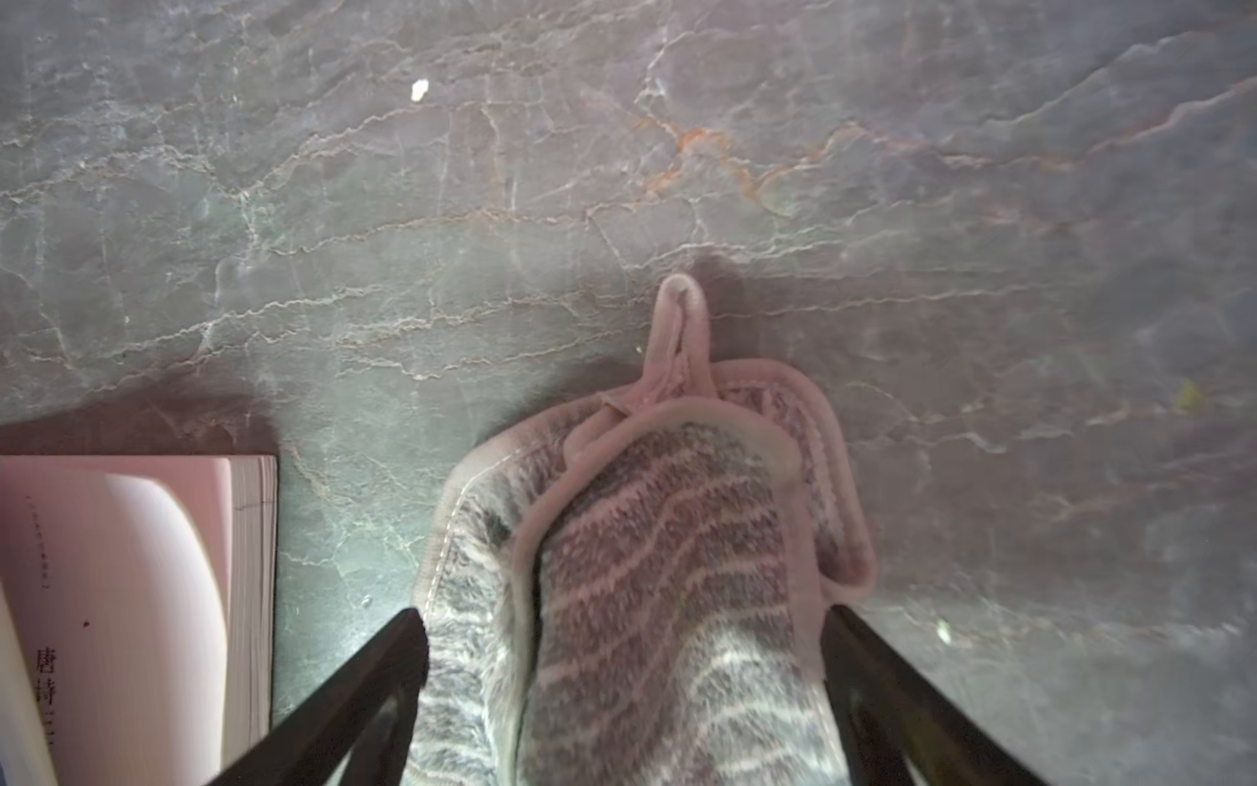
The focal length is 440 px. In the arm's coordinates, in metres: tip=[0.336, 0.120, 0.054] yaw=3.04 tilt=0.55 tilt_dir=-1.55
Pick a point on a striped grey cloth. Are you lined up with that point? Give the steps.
Striped grey cloth: pixel (647, 544)
Spot straight below the gripper: (627, 617)
Error right in the image ≈ 0.005 m
Error up in the image ≈ 0.016 m
Image right, in the arm's axes = (cos(yaw), sin(yaw)) = (cos(3.04), sin(3.04)) = (-0.995, 0.101)
Image up, in the arm's axes = (-sin(yaw), cos(yaw)) = (-0.101, -0.995)
Move = error right × image right + error up × image up = 0.005 × (-0.995, 0.101) + 0.016 × (-0.101, -0.995) = (-0.007, -0.015) m
Target = tip + move = (0.336, 0.120) + (-0.007, -0.015) = (0.329, 0.105) m
Distance to move = √((-0.007)² + (-0.015)²) = 0.017 m
Lined up (within 0.02 m)? 0.017 < 0.02, so yes
